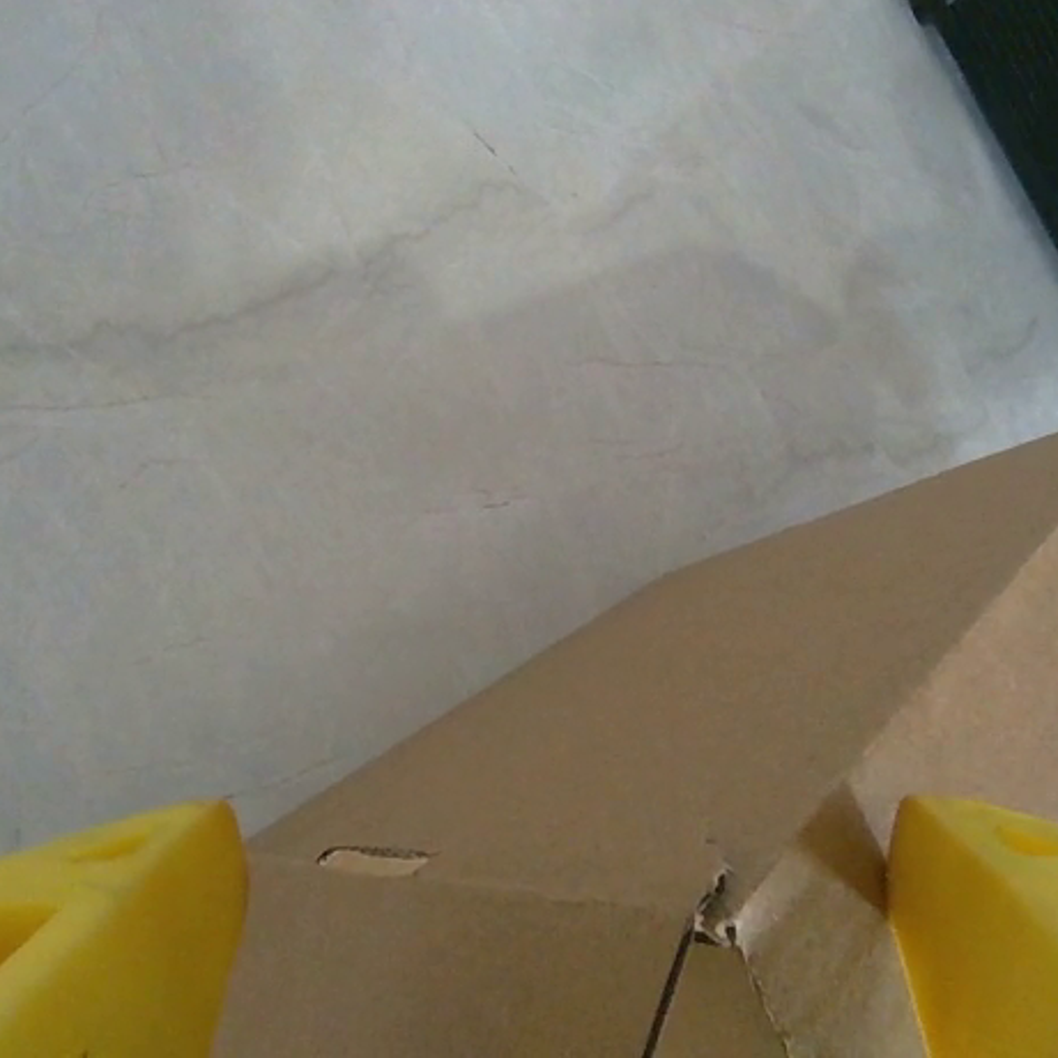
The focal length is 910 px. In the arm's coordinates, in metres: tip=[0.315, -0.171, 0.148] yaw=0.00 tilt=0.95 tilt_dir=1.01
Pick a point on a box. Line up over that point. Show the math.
Box: at (822, 668)
Where the gripper would land: (540, 849)
Error right in the picture ≈ 0.050 m
Error up in the picture ≈ 0.023 m
Picture right, in the arm's axes = (cos(yaw), sin(yaw)) = (cos(0.00), sin(0.00)) = (1.000, 0.000)
Picture up, in the arm's axes = (-sin(yaw), cos(yaw)) = (0.000, 1.000)
Move = error right × picture right + error up × picture up = 0.050 × (1.000, 0.000) + 0.023 × (0.000, 1.000) = (0.050, 0.023) m
Goal = tip + move = (0.315, -0.171) + (0.050, 0.023) = (0.365, -0.148) m
Distance to move = √(0.050² + 0.023²) = 0.055 m
Lined up to begin with (within 0.02 m)? 0.055 ≥ 0.02, so no
